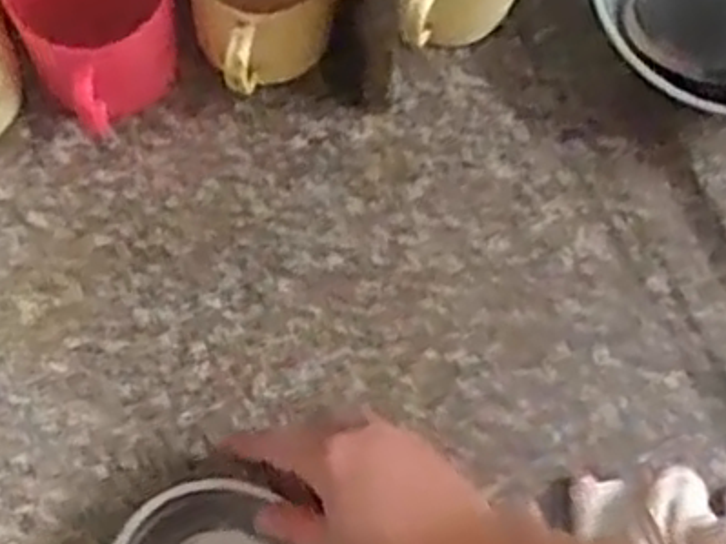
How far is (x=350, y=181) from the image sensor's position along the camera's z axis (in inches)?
28.60

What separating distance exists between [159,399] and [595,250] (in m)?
0.29

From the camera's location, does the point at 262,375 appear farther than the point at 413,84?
No

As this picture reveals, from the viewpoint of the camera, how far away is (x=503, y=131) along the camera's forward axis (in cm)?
74.7

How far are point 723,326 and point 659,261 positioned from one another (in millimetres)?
56

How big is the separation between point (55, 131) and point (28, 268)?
0.304ft

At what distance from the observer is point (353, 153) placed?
733mm

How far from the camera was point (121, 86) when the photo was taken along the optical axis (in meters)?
0.68

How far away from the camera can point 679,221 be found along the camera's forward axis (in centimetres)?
73.4

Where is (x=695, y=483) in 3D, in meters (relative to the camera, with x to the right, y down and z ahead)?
(0.187, 0.119, 0.640)

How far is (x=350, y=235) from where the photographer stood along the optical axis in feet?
2.35

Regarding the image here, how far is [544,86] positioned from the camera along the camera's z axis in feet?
2.52

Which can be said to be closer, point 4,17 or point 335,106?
point 4,17

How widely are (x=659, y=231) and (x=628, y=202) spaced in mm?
27

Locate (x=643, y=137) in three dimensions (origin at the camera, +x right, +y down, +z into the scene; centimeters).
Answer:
(18.5, -8.9, 76.6)

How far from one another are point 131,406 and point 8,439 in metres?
0.08

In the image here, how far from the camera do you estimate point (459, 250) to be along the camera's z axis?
2.366ft

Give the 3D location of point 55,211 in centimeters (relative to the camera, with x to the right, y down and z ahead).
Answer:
(-19.7, -3.9, 70.9)

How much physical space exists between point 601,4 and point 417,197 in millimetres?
165

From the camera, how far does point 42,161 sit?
71.7 cm
